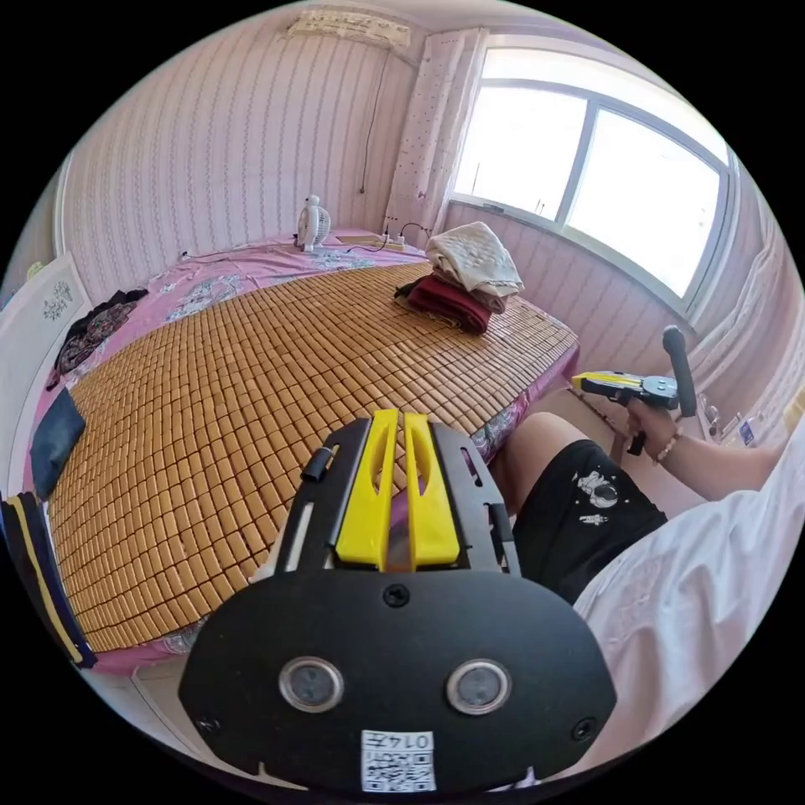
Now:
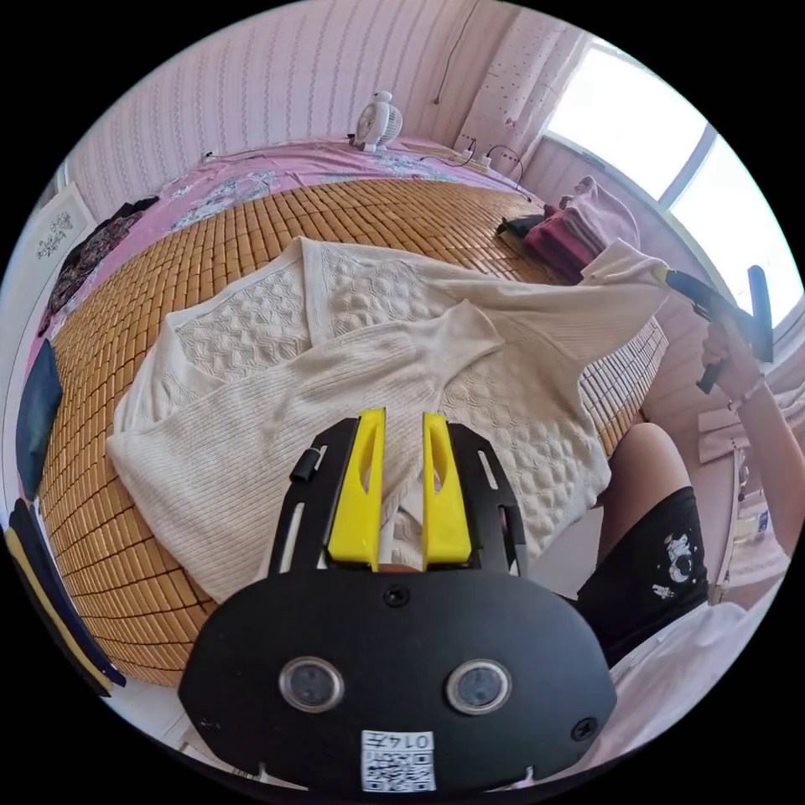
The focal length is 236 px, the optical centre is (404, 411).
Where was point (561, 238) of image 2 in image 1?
[433, 289]
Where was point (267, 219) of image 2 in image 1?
[235, 315]
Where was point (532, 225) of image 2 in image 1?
[415, 285]
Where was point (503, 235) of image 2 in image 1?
[397, 299]
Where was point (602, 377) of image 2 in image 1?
[477, 373]
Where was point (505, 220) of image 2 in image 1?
[398, 288]
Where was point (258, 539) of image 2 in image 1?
[226, 478]
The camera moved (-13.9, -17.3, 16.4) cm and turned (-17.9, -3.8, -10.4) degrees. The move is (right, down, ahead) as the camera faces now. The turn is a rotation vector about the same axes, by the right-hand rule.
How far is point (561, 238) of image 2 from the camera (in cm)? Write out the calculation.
Match in image 1: (433, 289)
Lens distortion: too large to triangulate
Depth by eye: about 38.8 cm
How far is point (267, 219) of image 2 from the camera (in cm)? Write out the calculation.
Match in image 1: (235, 315)
Lens distortion: too large to triangulate
Depth by eye: about 38.0 cm
